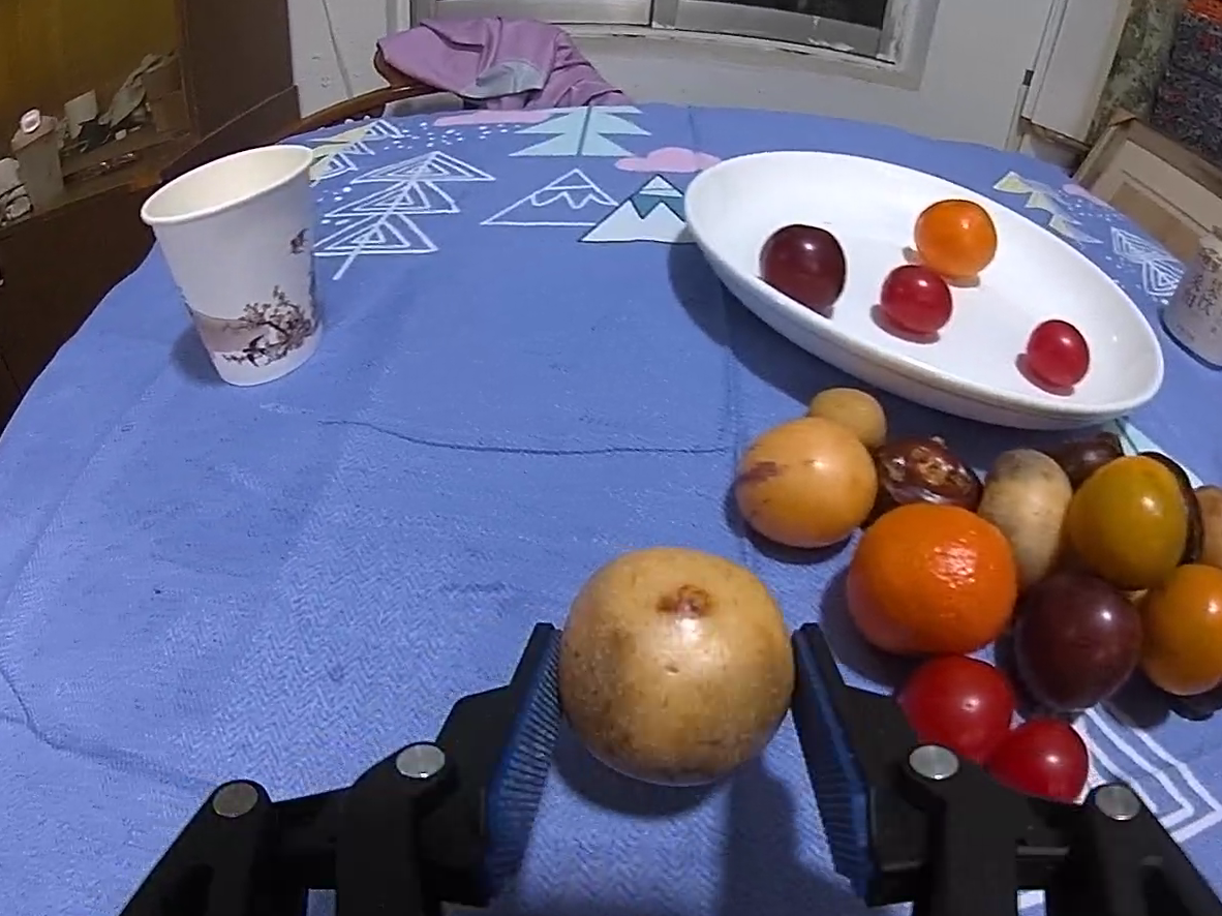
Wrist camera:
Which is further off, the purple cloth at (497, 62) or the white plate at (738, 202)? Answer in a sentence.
Given the purple cloth at (497, 62) and the white plate at (738, 202), the farther one from the lens is the purple cloth.
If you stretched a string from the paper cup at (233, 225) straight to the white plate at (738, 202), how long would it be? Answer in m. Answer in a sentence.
Measured in 3D, the distance from the paper cup at (233, 225) to the white plate at (738, 202) is 0.247 m.
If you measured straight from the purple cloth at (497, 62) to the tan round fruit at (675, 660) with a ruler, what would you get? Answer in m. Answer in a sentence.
The 3D distance between the purple cloth at (497, 62) and the tan round fruit at (675, 660) comes to 1.075 m.
